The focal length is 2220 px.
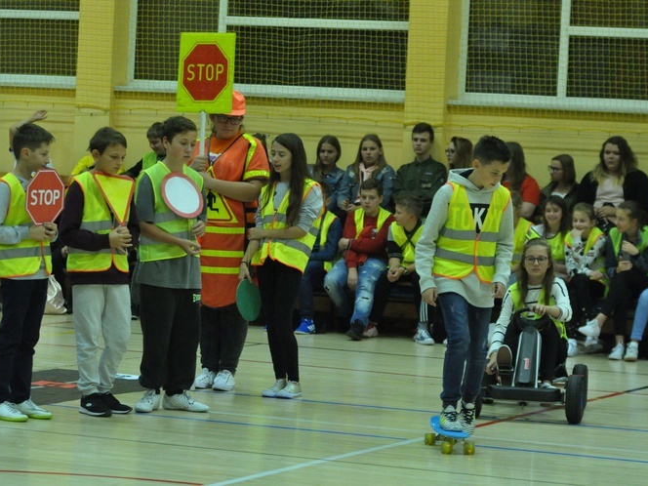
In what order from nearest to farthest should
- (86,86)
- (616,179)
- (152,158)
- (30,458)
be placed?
(30,458)
(152,158)
(616,179)
(86,86)

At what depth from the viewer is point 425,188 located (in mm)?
23706

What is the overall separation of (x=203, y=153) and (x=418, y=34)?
38.7 feet

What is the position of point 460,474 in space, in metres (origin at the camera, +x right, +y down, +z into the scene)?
(0.61, 1.04, 10.02)

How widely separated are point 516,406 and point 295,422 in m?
2.40

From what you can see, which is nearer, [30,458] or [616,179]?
[30,458]

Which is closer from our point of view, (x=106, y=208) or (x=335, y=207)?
(x=106, y=208)

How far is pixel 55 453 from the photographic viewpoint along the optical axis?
33.3 feet

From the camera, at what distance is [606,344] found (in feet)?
72.6

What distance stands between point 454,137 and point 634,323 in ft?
12.9

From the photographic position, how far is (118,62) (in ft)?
91.0

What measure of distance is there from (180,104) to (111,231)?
356cm

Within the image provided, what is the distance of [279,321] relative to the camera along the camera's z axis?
1383 centimetres

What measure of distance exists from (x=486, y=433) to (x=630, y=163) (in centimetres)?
1127

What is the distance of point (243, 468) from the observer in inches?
385

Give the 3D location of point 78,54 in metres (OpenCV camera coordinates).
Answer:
(-3.04, -2.34, 27.52)

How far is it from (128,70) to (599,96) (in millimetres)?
6163

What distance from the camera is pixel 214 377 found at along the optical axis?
14.7 meters

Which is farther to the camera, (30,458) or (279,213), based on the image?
(279,213)

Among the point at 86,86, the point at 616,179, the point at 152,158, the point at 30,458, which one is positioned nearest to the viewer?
the point at 30,458

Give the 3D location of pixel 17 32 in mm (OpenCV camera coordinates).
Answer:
(-3996, -2738, 28944)

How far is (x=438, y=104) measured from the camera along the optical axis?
25690 millimetres

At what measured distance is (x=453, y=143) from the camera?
2349cm
